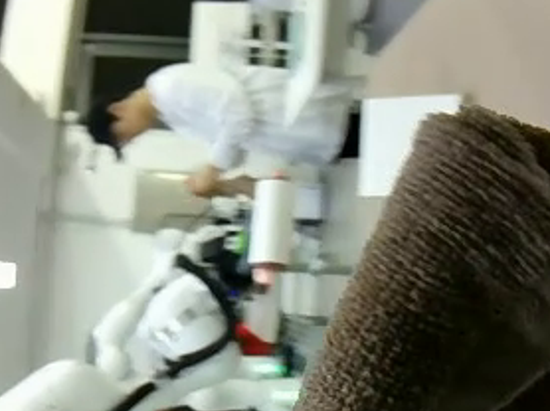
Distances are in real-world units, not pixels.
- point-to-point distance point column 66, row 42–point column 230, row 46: 162.1 centimeters
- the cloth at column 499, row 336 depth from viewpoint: 12.7 centimeters
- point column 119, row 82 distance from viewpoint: 626.5 centimeters
